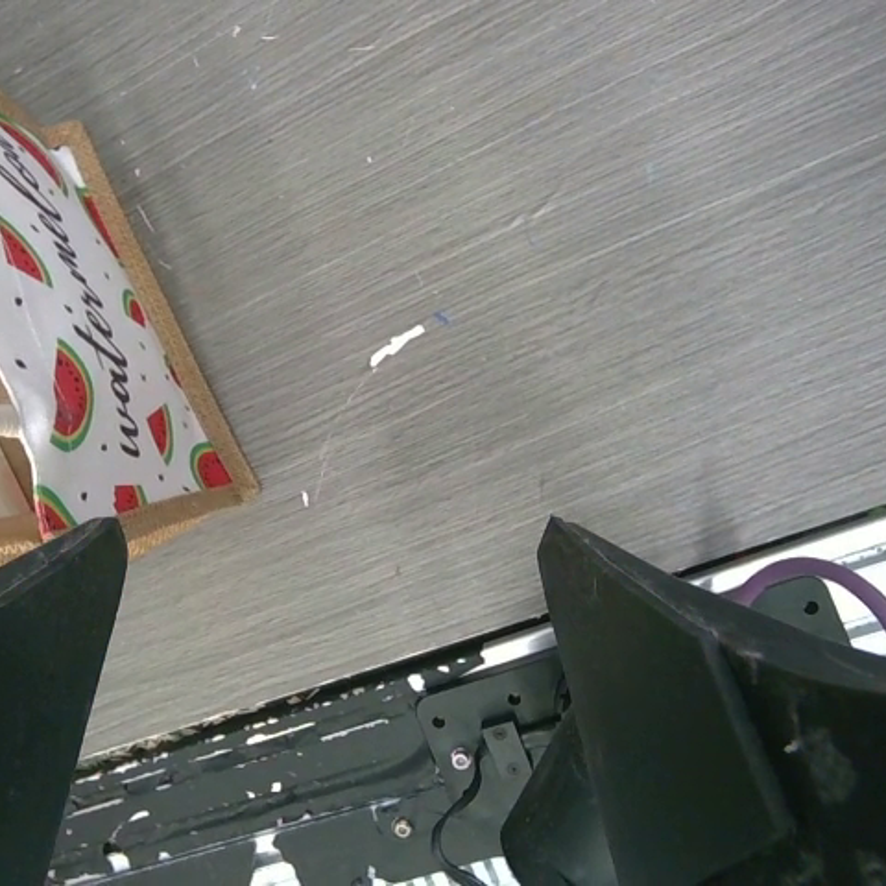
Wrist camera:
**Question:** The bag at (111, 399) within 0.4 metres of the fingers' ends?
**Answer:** Yes

